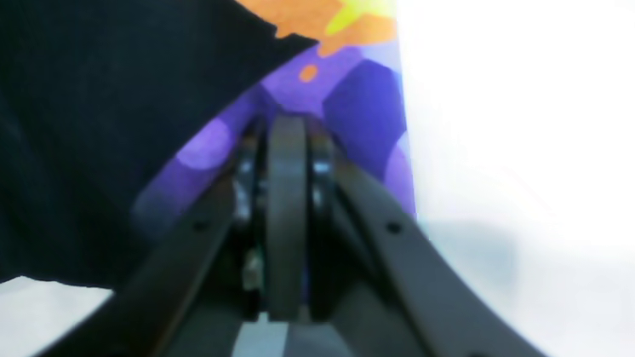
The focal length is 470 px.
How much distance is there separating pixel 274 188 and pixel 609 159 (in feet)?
0.328

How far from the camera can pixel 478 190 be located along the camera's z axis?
0.146 meters

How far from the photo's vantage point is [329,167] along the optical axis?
0.315 feet

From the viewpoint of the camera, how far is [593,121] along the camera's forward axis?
0.135m

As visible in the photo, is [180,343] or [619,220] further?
[619,220]

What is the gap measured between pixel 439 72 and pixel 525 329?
83 mm

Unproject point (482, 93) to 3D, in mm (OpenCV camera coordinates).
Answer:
(49, -25, 143)

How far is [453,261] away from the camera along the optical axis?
0.150m

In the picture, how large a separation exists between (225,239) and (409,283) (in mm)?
33

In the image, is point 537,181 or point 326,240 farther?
point 537,181

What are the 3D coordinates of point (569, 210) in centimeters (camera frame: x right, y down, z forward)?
(7.3, 1.0, 13.9)

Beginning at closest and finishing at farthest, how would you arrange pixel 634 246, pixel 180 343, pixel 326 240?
pixel 180 343, pixel 326 240, pixel 634 246

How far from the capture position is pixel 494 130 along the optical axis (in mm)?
143

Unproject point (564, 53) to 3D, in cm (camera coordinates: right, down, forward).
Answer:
(6.9, -3.5, 13.6)

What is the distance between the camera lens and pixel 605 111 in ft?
0.441

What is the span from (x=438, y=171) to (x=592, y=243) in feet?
0.156

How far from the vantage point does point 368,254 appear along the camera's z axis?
0.258 feet

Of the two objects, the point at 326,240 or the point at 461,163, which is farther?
the point at 461,163

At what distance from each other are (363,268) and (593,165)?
93mm

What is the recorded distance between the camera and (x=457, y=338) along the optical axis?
0.199ft

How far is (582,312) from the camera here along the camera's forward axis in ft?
0.463

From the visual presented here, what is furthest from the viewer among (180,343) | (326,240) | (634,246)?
(634,246)

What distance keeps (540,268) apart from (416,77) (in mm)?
69
